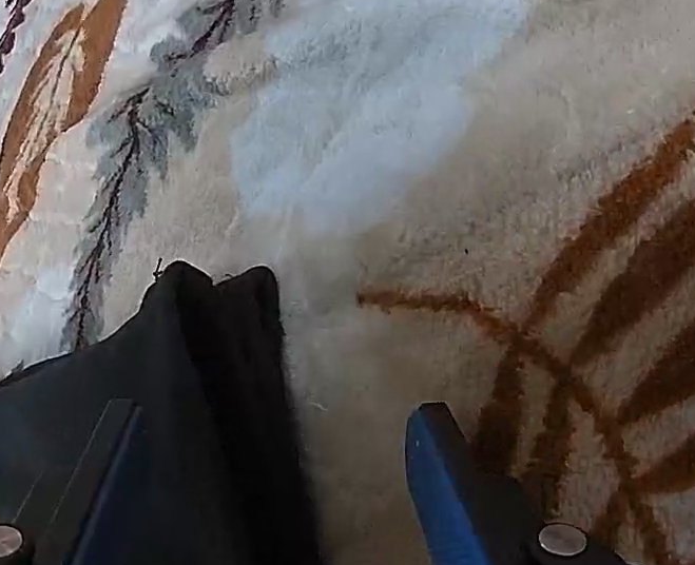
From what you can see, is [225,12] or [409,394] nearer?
[409,394]

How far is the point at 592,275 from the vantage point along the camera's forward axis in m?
0.116

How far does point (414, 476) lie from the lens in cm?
11.5

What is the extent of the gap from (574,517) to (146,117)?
0.190 meters

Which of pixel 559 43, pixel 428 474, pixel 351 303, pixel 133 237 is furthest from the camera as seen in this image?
pixel 133 237

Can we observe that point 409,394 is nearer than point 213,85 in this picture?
Yes

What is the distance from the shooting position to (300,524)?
0.465 ft

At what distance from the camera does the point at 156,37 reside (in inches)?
9.49

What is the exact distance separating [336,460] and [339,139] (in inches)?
3.14

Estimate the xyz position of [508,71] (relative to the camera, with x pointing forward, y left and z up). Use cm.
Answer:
(13.5, -3.6, 4.6)

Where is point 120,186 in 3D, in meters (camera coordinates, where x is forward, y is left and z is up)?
(0.238, 0.087, 0.037)

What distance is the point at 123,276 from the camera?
0.225 m

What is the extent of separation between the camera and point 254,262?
6.94 inches

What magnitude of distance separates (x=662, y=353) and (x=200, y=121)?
6.33 inches

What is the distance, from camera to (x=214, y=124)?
0.202 meters

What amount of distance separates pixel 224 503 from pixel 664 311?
100mm

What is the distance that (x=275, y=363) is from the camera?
160 mm

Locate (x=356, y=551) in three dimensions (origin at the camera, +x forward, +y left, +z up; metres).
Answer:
(0.135, -0.003, -0.060)

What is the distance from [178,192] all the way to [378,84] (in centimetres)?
8.4

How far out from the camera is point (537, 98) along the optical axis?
0.129 metres

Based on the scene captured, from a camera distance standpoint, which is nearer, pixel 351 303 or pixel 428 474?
pixel 428 474

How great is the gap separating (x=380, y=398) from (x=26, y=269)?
216 mm

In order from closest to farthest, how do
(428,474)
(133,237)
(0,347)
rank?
(428,474) → (133,237) → (0,347)
